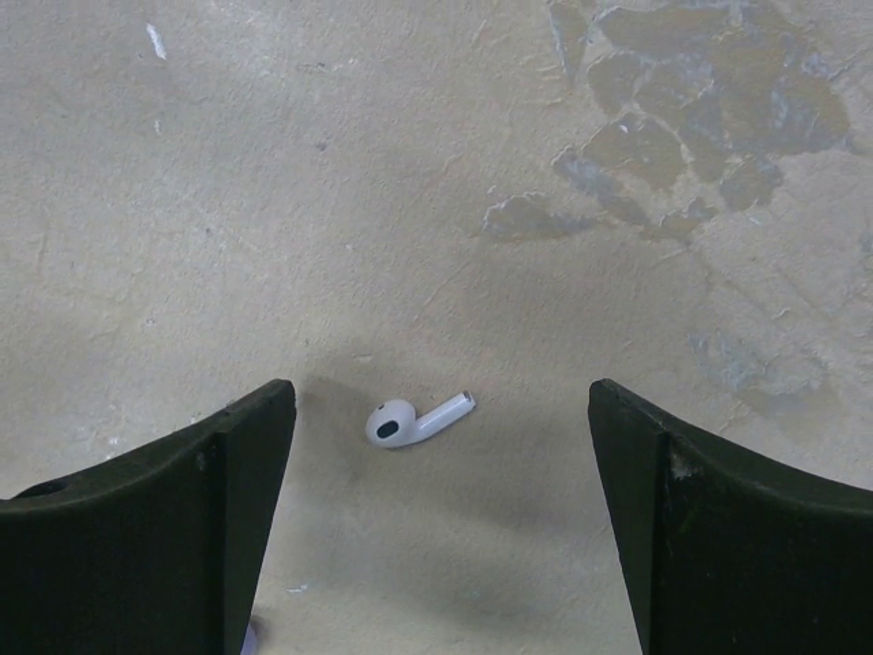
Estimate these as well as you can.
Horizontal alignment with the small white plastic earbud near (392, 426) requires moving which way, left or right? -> Left, judging by the image.
